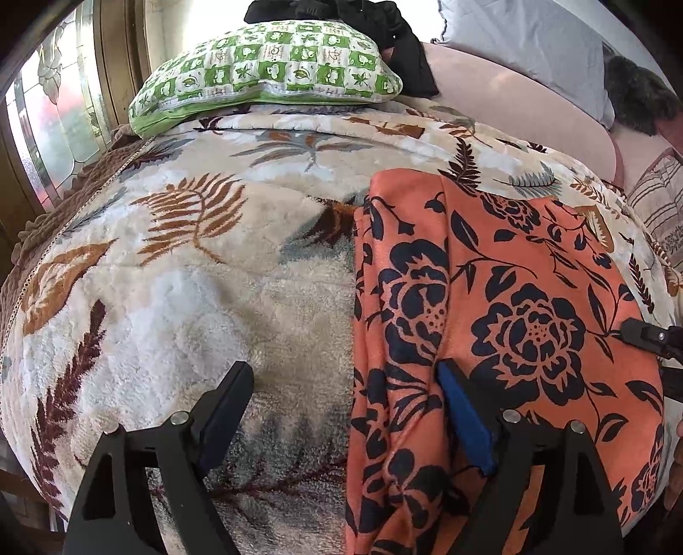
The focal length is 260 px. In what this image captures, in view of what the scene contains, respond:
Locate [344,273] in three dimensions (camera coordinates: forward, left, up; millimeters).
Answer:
(167, -3, 13)

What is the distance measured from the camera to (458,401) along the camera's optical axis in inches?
3.21

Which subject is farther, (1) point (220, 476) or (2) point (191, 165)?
(2) point (191, 165)

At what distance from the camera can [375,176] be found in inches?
6.05

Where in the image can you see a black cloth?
(384, 16)

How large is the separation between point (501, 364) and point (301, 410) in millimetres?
95

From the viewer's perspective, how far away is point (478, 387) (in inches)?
3.74

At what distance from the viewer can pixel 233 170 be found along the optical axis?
0.819ft

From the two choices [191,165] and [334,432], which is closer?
[334,432]

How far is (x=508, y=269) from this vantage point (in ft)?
0.411

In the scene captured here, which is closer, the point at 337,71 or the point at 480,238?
the point at 480,238

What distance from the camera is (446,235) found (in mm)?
134

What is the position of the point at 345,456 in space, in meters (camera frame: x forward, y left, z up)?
(0.103, -0.002, -0.074)

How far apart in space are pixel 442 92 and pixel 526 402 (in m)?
0.572

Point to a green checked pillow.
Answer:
(265,72)

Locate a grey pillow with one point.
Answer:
(525, 51)

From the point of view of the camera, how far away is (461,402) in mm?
80

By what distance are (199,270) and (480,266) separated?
16.3 cm

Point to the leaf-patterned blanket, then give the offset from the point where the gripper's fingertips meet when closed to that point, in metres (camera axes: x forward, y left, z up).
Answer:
[192, 308], offset (0.000, 0.083, 0.027)

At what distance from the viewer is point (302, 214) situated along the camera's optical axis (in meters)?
0.196

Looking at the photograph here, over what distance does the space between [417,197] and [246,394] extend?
14.0 cm
